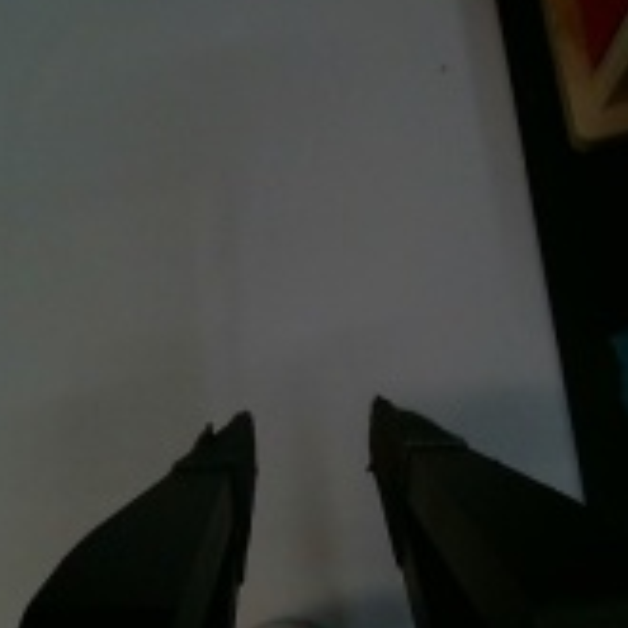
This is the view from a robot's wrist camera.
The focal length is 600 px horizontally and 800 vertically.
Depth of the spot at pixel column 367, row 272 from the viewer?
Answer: 0.229 m
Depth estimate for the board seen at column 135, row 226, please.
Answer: 0.238 m
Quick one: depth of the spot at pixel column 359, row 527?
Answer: 0.213 m
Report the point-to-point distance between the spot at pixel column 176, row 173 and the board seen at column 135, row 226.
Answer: 0.023 m
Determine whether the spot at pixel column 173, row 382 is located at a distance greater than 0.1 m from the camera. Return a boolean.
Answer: true
